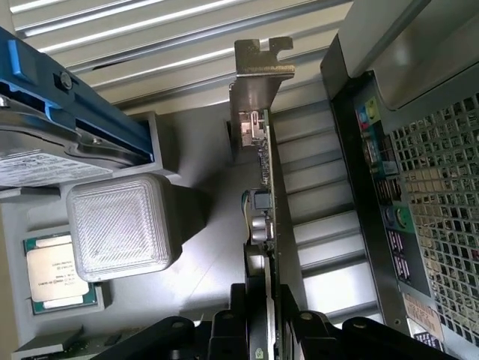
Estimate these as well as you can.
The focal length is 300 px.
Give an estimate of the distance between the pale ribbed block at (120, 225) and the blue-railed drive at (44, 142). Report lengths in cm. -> 6.1 centimeters.
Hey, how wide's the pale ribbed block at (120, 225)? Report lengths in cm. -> 2.8 centimeters.
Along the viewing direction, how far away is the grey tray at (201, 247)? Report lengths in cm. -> 22.0 centimeters.
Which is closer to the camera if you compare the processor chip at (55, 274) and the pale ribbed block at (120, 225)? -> The pale ribbed block.
